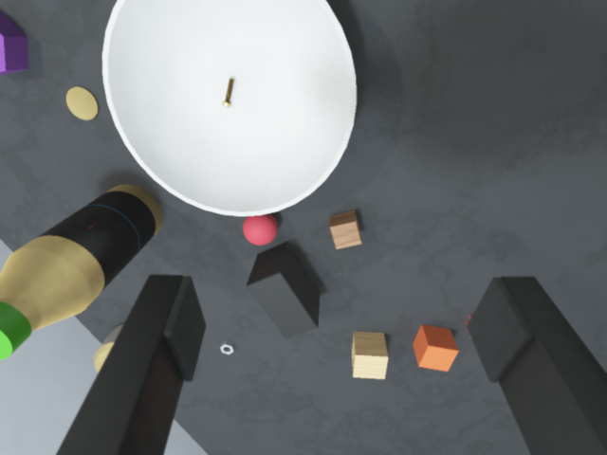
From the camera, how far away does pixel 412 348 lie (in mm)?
360

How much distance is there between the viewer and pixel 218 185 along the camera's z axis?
25.8cm

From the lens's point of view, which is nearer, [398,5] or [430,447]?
[398,5]

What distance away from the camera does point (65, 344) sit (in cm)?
55.0

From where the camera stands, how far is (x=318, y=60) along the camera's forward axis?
222 mm

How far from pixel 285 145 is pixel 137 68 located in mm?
109

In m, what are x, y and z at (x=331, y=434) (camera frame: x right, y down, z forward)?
(0.036, 0.268, 0.442)

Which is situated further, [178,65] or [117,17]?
[178,65]

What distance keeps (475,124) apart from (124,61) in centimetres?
24.3

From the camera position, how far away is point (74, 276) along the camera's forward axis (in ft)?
0.67

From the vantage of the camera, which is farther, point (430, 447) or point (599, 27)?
point (430, 447)

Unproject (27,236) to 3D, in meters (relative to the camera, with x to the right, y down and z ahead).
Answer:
(-0.266, 0.009, 0.329)

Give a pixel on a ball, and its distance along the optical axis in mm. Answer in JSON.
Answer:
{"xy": [260, 228], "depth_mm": 274}

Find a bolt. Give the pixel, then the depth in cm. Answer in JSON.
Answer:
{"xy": [229, 93], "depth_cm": 24.5}

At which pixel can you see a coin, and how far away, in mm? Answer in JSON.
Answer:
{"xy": [82, 103], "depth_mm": 263}

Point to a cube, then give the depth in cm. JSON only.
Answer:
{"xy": [345, 229], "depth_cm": 27.5}

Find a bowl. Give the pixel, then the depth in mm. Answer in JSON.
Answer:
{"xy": [269, 98], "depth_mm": 249}

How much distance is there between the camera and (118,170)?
28.9cm

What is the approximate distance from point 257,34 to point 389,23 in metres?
0.09

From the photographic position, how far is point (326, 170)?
0.739 feet

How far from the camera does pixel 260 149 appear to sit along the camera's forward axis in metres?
0.27

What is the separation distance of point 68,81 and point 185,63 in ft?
0.32

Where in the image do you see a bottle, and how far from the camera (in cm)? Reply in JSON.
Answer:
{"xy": [73, 262], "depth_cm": 20.7}
